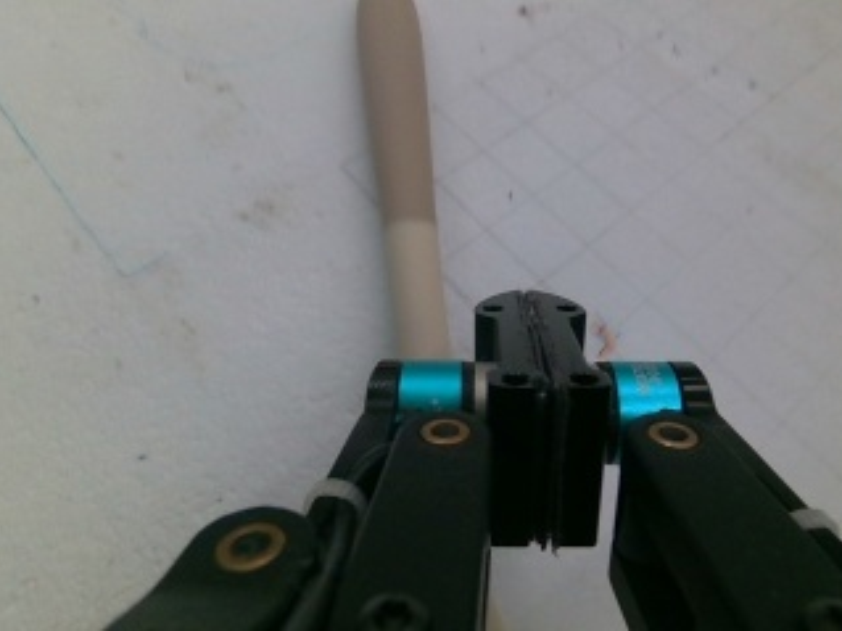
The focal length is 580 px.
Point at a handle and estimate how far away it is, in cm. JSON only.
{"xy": [405, 157], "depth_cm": 18.1}
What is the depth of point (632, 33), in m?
0.215
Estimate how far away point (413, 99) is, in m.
0.191
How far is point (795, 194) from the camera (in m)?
0.183
